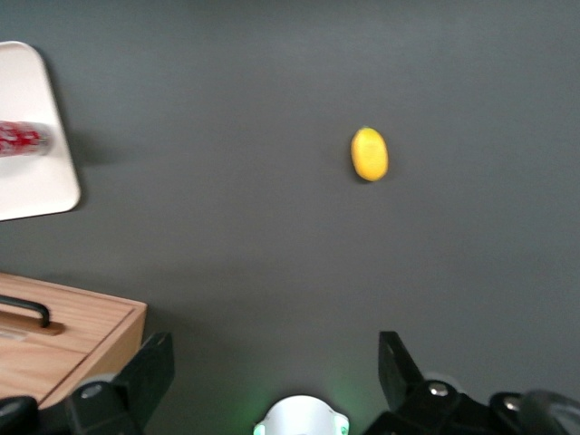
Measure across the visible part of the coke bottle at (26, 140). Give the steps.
Actual size ≈ 5.0 cm
Endpoints: (26, 122), (26, 154)
Size in the image = 154 - 122 = 32 px
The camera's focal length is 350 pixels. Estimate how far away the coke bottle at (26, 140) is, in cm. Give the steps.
Depth = focal length * actual size / size in the image = 350 * 5.0 / 32 = 54.7 cm
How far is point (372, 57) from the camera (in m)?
0.55
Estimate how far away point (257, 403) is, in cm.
68.0
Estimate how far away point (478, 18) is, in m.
0.54
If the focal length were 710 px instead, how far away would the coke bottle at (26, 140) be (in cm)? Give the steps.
Depth = focal length * actual size / size in the image = 710 * 5.0 / 32 = 110.9 cm
